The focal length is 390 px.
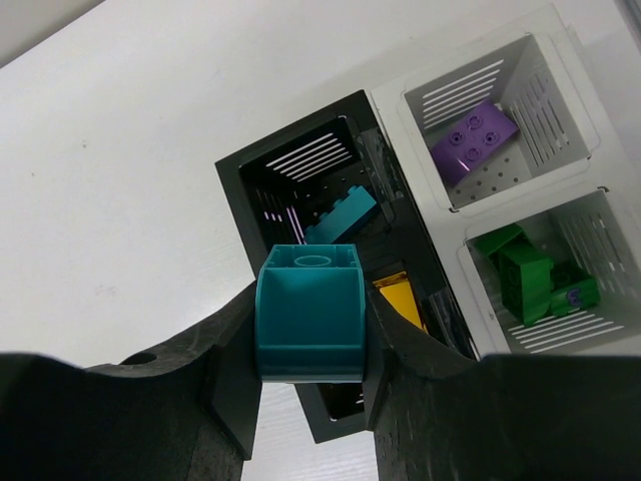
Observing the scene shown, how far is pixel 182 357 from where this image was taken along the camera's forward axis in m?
0.076

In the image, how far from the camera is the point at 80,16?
46.3cm

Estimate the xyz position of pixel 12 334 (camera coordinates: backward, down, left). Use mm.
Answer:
(-462, 115, 377)

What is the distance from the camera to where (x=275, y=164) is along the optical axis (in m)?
0.271

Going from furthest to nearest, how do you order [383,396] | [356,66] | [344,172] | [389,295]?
[356,66], [344,172], [389,295], [383,396]

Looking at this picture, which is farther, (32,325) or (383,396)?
(32,325)

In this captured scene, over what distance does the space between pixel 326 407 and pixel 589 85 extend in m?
0.228

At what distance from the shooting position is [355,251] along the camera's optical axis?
16.0 centimetres

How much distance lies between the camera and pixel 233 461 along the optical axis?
0.304 feet

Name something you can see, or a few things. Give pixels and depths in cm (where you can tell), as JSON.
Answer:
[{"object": "teal lego", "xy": [308, 316], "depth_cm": 11.8}, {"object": "teal brick", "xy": [341, 213], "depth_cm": 30.9}, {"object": "black container", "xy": [240, 175], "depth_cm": 25.3}, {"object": "white container", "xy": [521, 60], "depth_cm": 23.4}, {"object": "purple brick", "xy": [473, 140], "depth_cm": 27.9}, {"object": "yellow brick", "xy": [399, 301]}]

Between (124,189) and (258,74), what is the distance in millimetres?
194

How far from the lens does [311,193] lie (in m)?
0.352

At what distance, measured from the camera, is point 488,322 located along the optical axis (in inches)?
8.27

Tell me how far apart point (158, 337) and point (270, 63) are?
304mm

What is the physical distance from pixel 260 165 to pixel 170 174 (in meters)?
0.196

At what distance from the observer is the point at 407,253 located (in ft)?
0.735

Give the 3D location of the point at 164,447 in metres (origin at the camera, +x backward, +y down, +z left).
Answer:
(-0.060, 0.032, 0.025)

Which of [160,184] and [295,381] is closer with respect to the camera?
[295,381]
